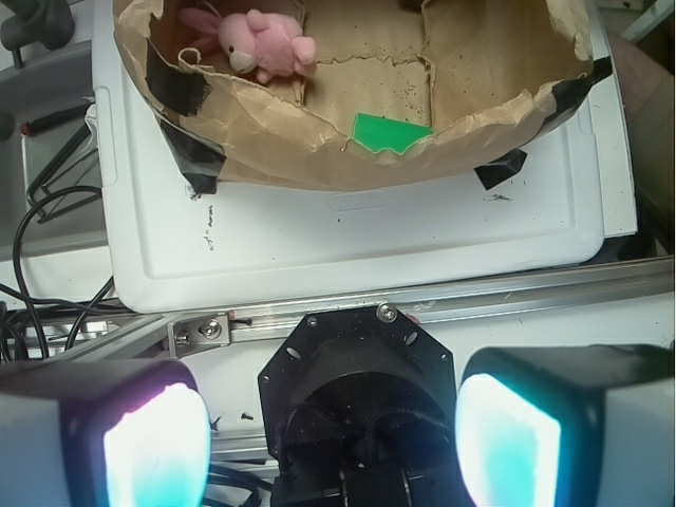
**Question:** What's the length of the vector from the metal rail @ (x=528, y=301) to the surface at (x=502, y=37)? Reply in plain English.
**Answer:** That's roughly 22.1 cm.

**Question:** i need the depth for the metal rail @ (x=528, y=301)
Reply in plain English.
**Answer:** I'd say 27.8 cm.

**Question:** Camera distance of the surface at (x=211, y=238)? Reply in plain English.
**Answer:** It's about 27.7 cm away.

**Question:** Find the distance between the surface at (x=502, y=37) and the camera. Reply in plain English.
**Answer:** I'd say 27.5 cm.

**Question:** Let me check the distance from the surface at (x=650, y=288) to the surface at (x=156, y=175). Reply in plain English.
**Answer:** Close to 43.4 cm.

